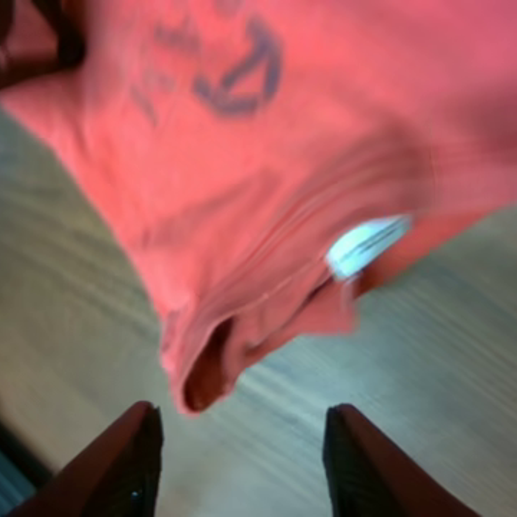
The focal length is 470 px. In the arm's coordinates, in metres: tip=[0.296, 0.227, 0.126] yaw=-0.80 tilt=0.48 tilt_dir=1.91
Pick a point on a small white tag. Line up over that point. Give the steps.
Small white tag: at (355, 250)
Going straight down, the gripper lands at: (364, 278)
Error right in the picture ≈ 0.000 m
Error up in the picture ≈ 0.017 m
Picture right, in the arm's axes = (cos(yaw), sin(yaw)) = (cos(-0.80), sin(-0.80)) = (0.697, -0.717)
Picture up, in the arm's axes = (-sin(yaw), cos(yaw)) = (0.717, 0.697)
Move = error right * picture right + error up * picture up = 0.000 * (0.697, -0.717) + 0.017 * (0.717, 0.697) = (0.012, 0.012) m
Goal = tip + move = (0.296, 0.227) + (0.012, 0.012) = (0.308, 0.239) m
Length of the move = sqrt(0.012^2 + 0.012^2) = 0.017 m
Lined up before the move (within 0.02 m)? 0.017 < 0.02, so yes
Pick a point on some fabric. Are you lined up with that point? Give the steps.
Fabric: at (260, 122)
Going straight down, the gripper lands at: (364, 278)
Error right in the picture ≈ -0.049 m
Error up in the picture ≈ 0.066 m
Picture right, in the arm's axes = (cos(yaw), sin(yaw)) = (cos(-0.80), sin(-0.80)) = (0.697, -0.717)
Picture up, in the arm's axes = (-sin(yaw), cos(yaw)) = (0.717, 0.697)
Move = error right * picture right + error up * picture up = -0.049 * (0.697, -0.717) + 0.066 * (0.717, 0.697) = (0.013, 0.081) m
Goal = tip + move = (0.296, 0.227) + (0.013, 0.081) = (0.309, 0.308) m
Length of the move = sqrt(0.013^2 + 0.081^2) = 0.082 m
Lined up (within 0.02 m)? 0.082 >= 0.02, so no
